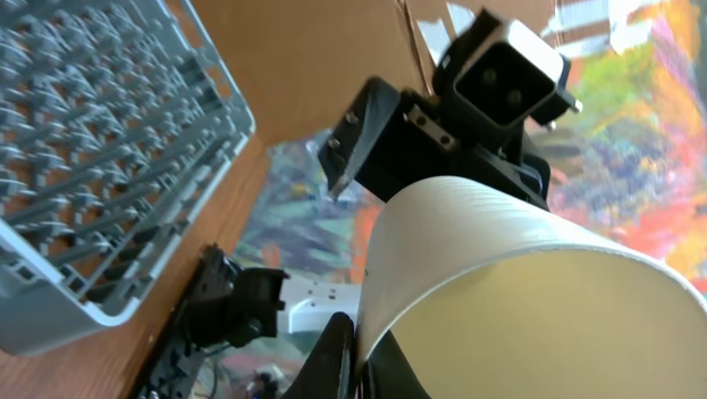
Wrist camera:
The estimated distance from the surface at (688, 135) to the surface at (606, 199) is 24.0 centimetres.
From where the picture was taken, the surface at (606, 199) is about 99.4 centimetres away.
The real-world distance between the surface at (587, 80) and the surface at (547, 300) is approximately 98.4 centimetres.
